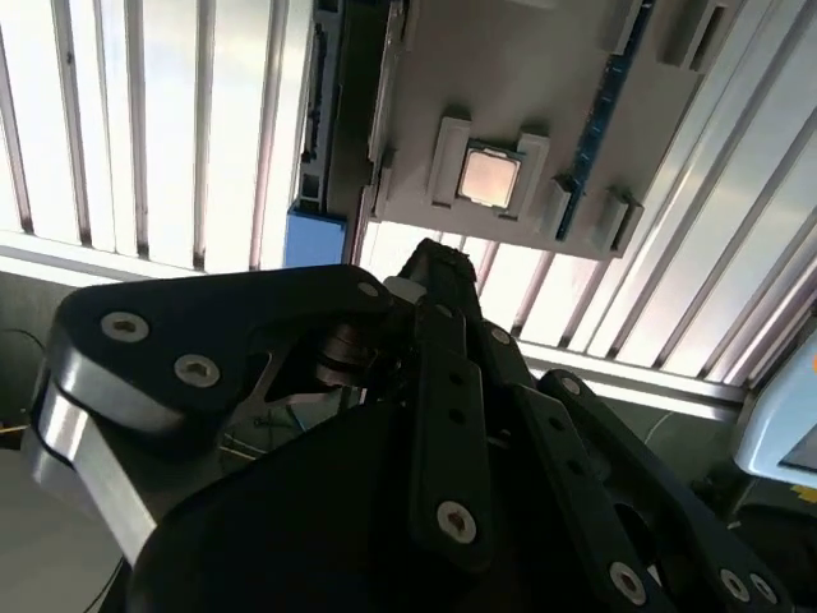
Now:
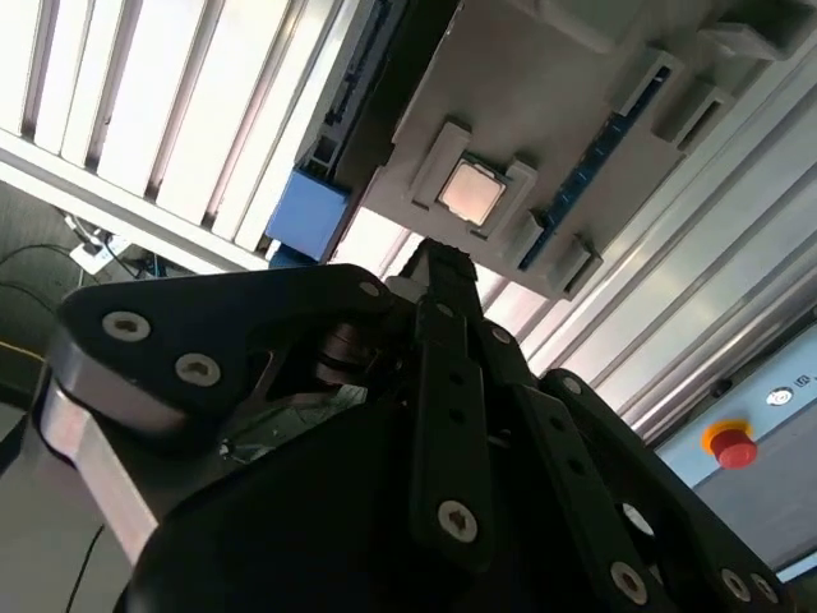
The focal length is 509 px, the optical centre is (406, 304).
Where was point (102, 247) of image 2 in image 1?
hidden
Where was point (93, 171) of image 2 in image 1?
[146, 257]
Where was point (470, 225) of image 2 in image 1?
[496, 210]
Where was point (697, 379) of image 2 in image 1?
[792, 303]
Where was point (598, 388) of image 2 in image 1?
[681, 338]
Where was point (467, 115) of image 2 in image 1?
[464, 104]
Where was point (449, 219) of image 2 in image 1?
[474, 209]
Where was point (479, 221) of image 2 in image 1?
[504, 204]
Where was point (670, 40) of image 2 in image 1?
out of view
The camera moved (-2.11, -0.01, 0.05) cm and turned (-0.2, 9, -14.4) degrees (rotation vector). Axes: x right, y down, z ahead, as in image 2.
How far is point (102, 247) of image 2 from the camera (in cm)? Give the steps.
Match in image 1: hidden, so can't triangulate
Estimated depth ≈ 125.3 cm
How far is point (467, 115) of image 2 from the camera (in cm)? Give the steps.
Match in image 1: (464, 104)
Lens distortion: small
Corrected for the turn = (464, 104) rotated by (0.2, -9, 14.4) degrees = (432, 115)
Parallax in x = 432 - 467 = -35 px
Pixels from centre = 432 - 406 = 26 px
Depth = (focal length · move right - pixels from centre · move ahead) / parallax = (509 · (-2.11) - 26 · 0.05) / (-35) = (-1073.99 - 1.3) / (-35) = -1075.29 / (-35) = 30.7 cm
